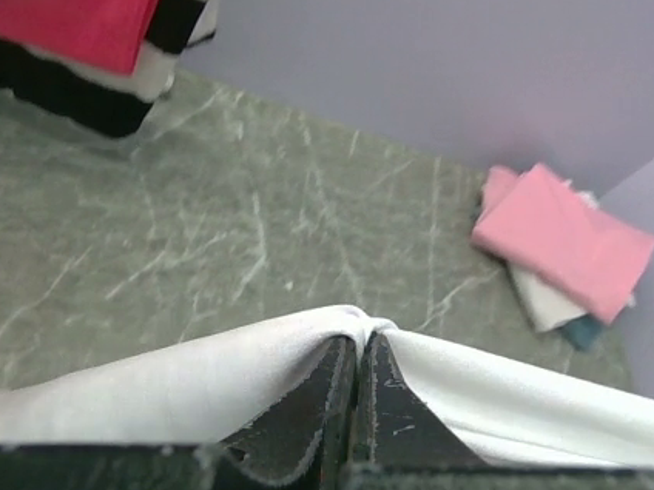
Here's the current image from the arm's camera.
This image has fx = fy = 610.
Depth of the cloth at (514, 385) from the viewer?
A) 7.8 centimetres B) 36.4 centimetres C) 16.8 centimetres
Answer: C
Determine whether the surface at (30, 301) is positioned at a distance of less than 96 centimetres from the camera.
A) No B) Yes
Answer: B
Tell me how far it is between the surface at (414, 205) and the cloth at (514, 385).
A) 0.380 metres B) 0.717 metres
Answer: B
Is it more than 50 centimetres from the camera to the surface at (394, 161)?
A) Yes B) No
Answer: A
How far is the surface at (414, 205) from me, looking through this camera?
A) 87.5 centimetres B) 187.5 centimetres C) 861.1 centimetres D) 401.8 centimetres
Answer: A
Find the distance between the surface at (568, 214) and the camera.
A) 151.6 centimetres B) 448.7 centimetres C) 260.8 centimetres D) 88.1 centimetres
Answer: D
